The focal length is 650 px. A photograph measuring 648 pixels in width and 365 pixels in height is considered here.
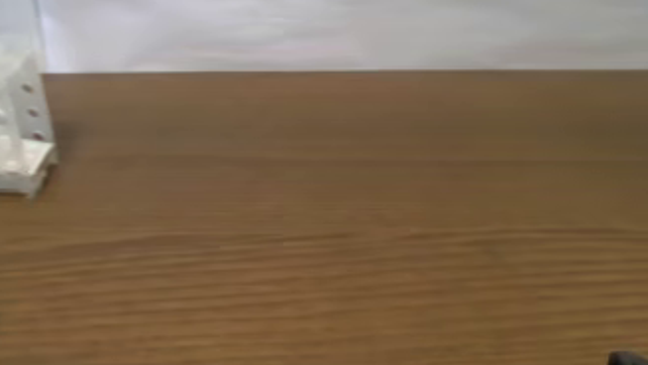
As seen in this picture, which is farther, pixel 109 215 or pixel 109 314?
pixel 109 215

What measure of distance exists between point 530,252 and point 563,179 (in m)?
0.100

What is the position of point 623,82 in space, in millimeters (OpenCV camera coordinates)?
(279, -94, 627)

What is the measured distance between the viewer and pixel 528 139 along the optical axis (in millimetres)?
527

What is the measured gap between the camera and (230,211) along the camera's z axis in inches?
16.90

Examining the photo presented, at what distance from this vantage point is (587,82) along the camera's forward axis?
62.4cm

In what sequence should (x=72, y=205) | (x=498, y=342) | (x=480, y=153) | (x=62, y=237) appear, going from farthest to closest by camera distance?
(x=480, y=153) > (x=72, y=205) > (x=62, y=237) > (x=498, y=342)

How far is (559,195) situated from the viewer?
1.513 feet

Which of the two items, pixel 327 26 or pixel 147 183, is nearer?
pixel 147 183

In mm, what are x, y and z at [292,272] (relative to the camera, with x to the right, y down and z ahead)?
(-19, 53, 379)

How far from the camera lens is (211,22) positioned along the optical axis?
1.955 ft

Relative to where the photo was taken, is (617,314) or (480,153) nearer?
(617,314)

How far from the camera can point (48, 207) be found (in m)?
0.424

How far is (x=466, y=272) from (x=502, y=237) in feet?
0.148

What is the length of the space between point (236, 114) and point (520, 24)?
28.1 centimetres

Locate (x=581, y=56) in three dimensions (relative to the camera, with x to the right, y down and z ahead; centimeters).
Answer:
(24.6, -12.1, 64.1)

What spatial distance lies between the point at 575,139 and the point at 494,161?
82mm

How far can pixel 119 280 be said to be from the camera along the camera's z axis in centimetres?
36.6

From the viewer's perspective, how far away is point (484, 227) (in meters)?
0.426

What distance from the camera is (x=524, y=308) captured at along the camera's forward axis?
362 millimetres

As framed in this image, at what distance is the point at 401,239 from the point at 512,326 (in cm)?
9.0

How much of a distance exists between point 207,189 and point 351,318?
0.154 m

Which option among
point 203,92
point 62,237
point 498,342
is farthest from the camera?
point 203,92
